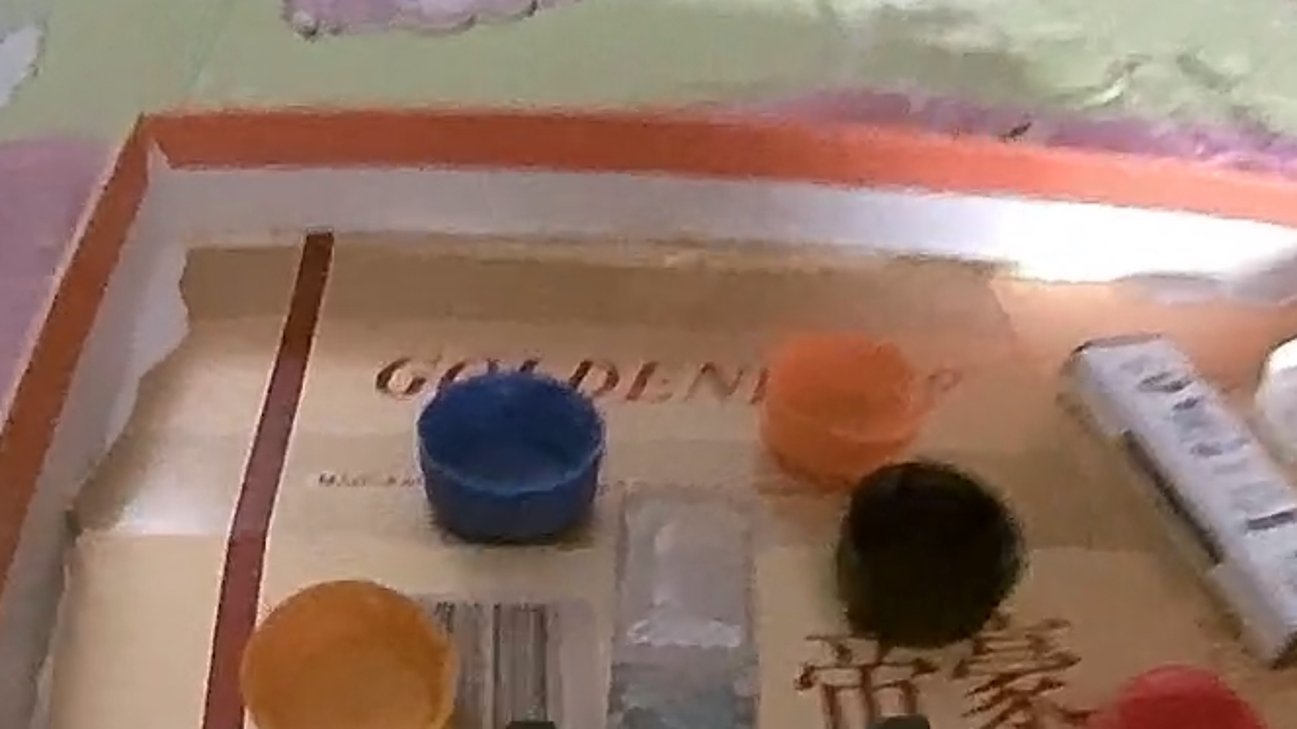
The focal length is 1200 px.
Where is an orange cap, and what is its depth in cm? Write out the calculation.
Position in the image: (840, 401)
Opposite edges: (764, 372), (911, 446)
Size in the image = √((911 - 764)² + (446 - 372)²) = 165 px
Physical size ≈ 2.9 cm
Depth = focal length × physical size / size in the image = 1200 × 2.9 / 165 = 21.1 cm
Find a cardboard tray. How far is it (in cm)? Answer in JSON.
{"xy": [40, 450], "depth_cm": 17.1}
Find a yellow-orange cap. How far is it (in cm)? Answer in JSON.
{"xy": [352, 685], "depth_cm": 16.3}
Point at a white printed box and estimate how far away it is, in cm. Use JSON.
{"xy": [1221, 499], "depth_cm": 20.7}
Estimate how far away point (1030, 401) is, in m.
0.237
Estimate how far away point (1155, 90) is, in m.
0.359
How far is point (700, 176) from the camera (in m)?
0.245
